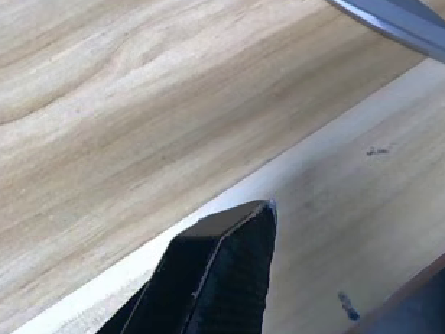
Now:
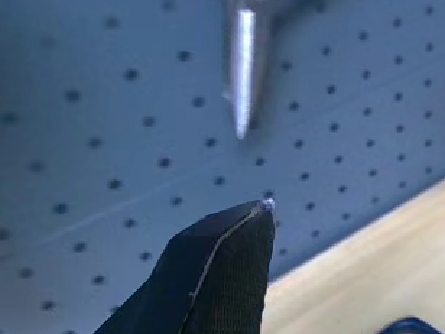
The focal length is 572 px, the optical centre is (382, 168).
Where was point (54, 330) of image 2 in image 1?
out of view
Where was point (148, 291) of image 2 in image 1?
on the gripper
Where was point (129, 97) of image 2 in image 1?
out of view
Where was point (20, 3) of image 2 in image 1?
out of view
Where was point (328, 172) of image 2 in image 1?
out of view
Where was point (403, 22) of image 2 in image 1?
out of view
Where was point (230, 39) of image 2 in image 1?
out of view
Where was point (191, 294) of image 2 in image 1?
on the gripper
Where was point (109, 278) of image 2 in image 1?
out of view
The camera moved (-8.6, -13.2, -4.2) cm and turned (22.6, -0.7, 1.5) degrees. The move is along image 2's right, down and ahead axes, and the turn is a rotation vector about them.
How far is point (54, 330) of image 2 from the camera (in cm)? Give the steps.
In image 1: out of view, so can't triangulate
Estimated depth ≈ 30.0 cm
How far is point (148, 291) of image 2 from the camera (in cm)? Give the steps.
In image 1: it moves with the camera, so can't triangulate
Estimated depth ≈ 7.1 cm
